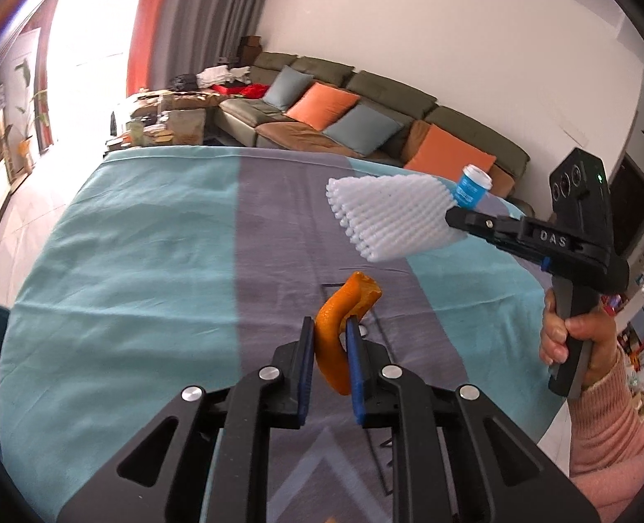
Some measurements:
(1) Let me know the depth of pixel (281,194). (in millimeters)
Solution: 248 millimeters
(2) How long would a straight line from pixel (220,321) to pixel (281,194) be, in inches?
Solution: 6.0 inches
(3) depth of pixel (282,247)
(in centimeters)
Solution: 19.6 centimeters
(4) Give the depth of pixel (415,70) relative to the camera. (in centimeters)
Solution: 144.3 centimeters
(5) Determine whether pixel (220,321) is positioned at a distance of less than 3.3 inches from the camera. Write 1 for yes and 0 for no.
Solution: 0
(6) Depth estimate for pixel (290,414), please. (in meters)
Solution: 0.066 meters
